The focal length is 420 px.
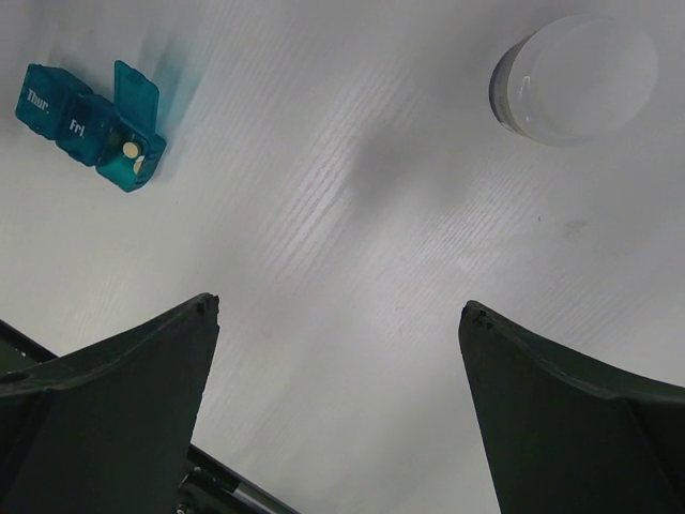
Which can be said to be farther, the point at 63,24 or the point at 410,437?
the point at 410,437

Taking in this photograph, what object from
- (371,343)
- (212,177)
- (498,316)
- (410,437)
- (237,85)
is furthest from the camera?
(410,437)

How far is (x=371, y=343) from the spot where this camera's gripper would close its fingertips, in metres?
0.16

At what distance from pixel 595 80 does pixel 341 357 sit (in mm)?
228

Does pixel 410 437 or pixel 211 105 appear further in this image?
pixel 410 437

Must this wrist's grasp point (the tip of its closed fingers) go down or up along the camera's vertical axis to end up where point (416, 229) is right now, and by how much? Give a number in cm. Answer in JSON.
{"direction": "up", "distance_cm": 3.5}

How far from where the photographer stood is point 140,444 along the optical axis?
0.10m

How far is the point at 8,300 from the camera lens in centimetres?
34.6

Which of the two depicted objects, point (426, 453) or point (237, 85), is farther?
point (426, 453)

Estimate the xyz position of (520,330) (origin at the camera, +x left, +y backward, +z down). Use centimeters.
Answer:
(-4.7, -11.1, 2.0)

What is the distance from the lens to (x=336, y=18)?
0.23 meters

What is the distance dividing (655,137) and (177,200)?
0.953ft

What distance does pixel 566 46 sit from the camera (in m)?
0.14

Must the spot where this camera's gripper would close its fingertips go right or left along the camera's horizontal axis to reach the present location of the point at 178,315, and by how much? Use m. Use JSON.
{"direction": "left", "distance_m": 0.045}

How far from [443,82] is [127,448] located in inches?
8.79

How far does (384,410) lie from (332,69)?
24.0 centimetres

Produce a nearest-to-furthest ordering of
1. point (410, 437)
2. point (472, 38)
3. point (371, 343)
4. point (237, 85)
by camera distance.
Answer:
point (472, 38)
point (237, 85)
point (371, 343)
point (410, 437)

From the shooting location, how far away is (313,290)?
0.29 meters

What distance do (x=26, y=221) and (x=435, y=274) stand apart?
1.006 ft

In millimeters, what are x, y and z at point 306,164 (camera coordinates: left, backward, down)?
(23, -262, -58)

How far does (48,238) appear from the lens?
1.041 feet

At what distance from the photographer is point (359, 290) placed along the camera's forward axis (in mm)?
286

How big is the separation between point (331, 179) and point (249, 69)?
81 millimetres

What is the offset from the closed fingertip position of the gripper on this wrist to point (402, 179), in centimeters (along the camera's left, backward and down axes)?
(-3.8, -10.5, -6.5)

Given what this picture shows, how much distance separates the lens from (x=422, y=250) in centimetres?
26.8

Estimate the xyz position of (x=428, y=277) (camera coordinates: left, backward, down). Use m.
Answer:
(-0.055, -0.274, 0.014)

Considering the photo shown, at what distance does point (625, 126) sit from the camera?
22.4cm
